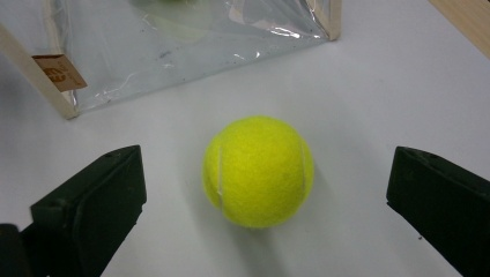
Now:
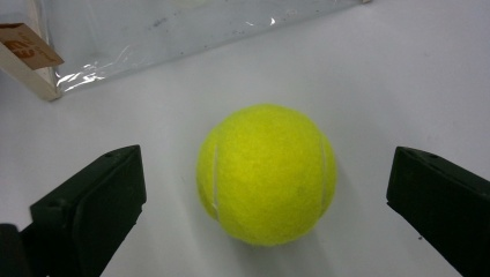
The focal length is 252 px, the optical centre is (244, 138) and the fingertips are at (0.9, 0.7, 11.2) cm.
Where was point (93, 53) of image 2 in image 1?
[107, 79]
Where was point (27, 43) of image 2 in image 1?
[61, 70]
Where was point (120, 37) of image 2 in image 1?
[132, 66]
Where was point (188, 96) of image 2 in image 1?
[190, 113]
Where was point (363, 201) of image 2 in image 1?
[339, 195]
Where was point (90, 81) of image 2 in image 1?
[106, 101]
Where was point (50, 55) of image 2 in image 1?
[77, 80]
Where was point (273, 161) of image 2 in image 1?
[265, 153]
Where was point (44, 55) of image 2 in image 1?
[73, 80]
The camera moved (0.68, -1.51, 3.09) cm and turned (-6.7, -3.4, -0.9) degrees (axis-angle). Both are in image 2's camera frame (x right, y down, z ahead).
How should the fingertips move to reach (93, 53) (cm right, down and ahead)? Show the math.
Match in image 1: (107, 79)
Lens distortion: small
With the camera's turn undone = (107, 79) rotated by (6.7, 3.4, 0.9) degrees = (123, 47)
Disparity in x = 123 - 93 = 30 px
Pixels from centre = 123 - 244 = -121 px
Depth = (focal length · move right - pixels from centre · move ahead) / disparity = (252 · 0.68 - (-121) · 3.09) / 30 = (171.36 - (-373.89)) / 30 = 545.25 / 30 = 18.2 cm
Right of the camera ≈ -11.1 cm
Down from the camera ≈ -6.2 cm
From the fingertips = (right, down, depth) - fingertips = (-11.1, -6.2, 18.2) - (0.9, 0.7, 11.2) = (-12.0, -6.9, 7.0) cm
If I closed now, would that point be between the fingertips? no
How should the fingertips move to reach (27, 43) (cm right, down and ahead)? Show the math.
Match in image 1: (61, 70)
Lens distortion: small
With the camera's turn undone = (61, 70) rotated by (6.7, 3.4, 0.9) degrees = (78, 38)
Disparity in x = 78 - 27 = 51 px
Pixels from centre = 78 - 244 = -166 px
Depth = (focal length · move right - pixels from centre · move ahead) / disparity = (252 · 0.68 - (-166) · 3.09) / 51 = (171.36 - (-512.94)) / 51 = 684.3 / 51 = 13.4 cm
Right of the camera ≈ -11.7 cm
Down from the camera ≈ -5.1 cm
From the fingertips = (right, down, depth) - fingertips = (-11.7, -5.1, 13.4) - (0.9, 0.7, 11.2) = (-12.6, -5.8, 2.2) cm
If I closed now, would that point be between the fingertips? no
